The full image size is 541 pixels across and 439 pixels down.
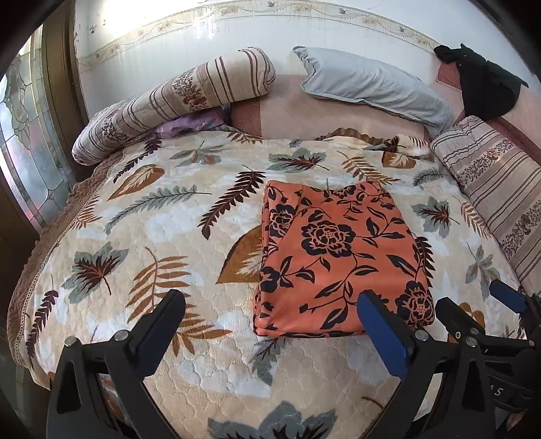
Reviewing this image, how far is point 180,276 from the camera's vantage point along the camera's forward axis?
26.9 cm

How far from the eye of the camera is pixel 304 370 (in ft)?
0.616

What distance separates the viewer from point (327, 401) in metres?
0.161

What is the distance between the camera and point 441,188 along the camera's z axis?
16.91 inches

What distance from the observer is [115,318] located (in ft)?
0.688

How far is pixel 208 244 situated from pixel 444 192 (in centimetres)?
60.6

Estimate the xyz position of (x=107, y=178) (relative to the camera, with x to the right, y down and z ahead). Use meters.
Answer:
(-0.478, -0.158, 0.461)

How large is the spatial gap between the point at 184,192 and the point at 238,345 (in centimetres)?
32.2

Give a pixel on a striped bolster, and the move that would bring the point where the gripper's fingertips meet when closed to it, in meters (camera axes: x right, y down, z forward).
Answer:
(176, 98), offset (-0.240, -0.377, 0.284)

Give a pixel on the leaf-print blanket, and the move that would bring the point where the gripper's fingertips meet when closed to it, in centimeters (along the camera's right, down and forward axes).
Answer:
(162, 222), offset (-19.5, -5.1, 21.3)

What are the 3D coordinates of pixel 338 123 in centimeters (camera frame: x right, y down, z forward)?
(21.6, -33.9, 56.4)

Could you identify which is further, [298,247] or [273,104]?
[273,104]

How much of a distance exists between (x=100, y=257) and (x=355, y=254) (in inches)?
16.11

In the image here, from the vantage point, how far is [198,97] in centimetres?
43.6

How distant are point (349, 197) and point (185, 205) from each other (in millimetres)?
304

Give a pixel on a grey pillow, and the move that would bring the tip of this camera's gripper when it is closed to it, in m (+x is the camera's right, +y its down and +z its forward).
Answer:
(375, 88), offset (0.308, -0.451, 0.307)

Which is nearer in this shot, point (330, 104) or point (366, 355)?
point (366, 355)

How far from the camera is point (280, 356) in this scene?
0.200 m

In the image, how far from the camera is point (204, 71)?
0.375 m
